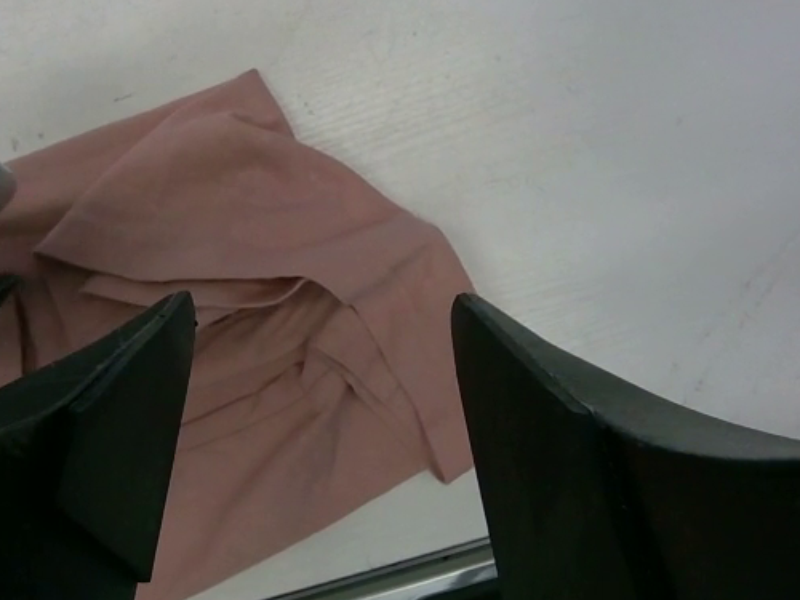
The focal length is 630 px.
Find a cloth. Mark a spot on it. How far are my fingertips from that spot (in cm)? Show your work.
Where the fingertips would meet: pixel (322, 309), depth ≈ 14.9 cm
Cloth: pixel (324, 399), depth ≈ 32.2 cm
Forward = object depth - fingertip depth = 32.2 - 14.9 = 17.3 cm
Right of the fingertips ≈ -0.1 cm
Down from the fingertips ≈ 6.6 cm
Distance = √(forward² + right² + down²) = √(17.3² + (-0.1)² + 6.6²) = 18.5 cm
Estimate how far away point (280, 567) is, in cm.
32.6
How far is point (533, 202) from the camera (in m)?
0.320
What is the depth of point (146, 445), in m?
0.111
